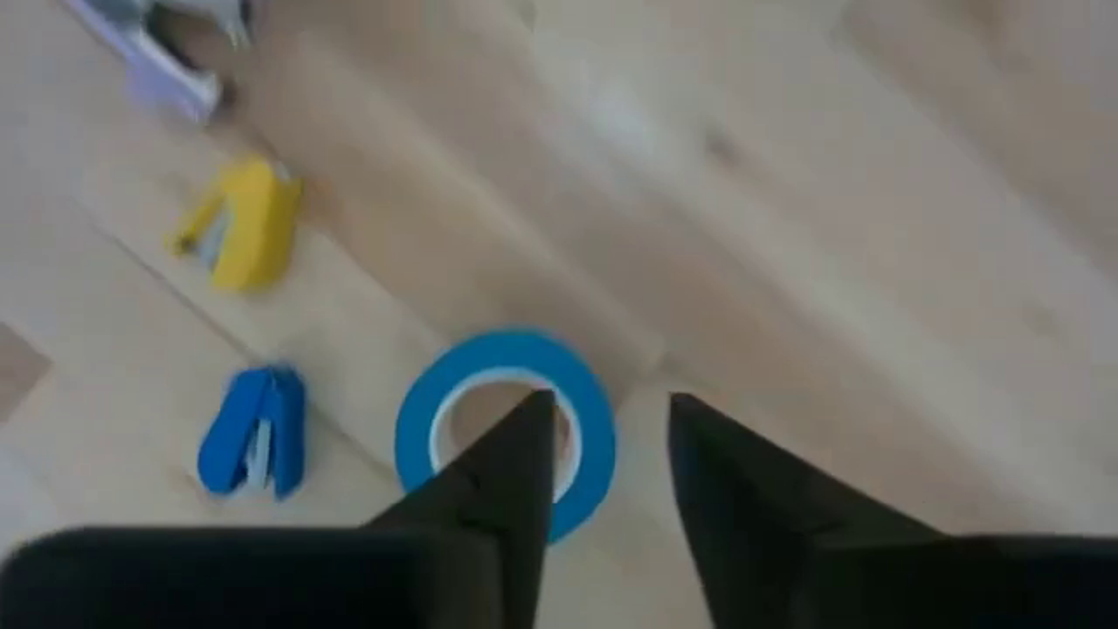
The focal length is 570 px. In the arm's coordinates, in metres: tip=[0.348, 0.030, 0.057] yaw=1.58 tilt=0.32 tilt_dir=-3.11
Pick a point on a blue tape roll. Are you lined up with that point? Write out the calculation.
Blue tape roll: at (586, 406)
Spot straight below the gripper: (600, 380)
Offset right in the picture ~ -0.004 m
Offset up in the picture ~ -0.008 m
Picture right, in the arm's axes = (cos(yaw), sin(yaw)) = (cos(1.58), sin(1.58)) = (-0.009, 1.000)
Picture up, in the arm's axes = (-sin(yaw), cos(yaw)) = (-1.000, -0.009)
Move = offset right * picture right + offset up * picture up = -0.004 * (-0.009, 1.000) + (-0.008) * (-1.000, -0.009) = (0.008, -0.004) m
New position = tip + move = (0.348, 0.030) + (0.008, -0.004) = (0.356, 0.026) m
Distance to move = sqrt(0.008**2 + (-0.004)**2) = 0.009 m
Lined up (within 0.02 m)? 0.009 < 0.02, so yes
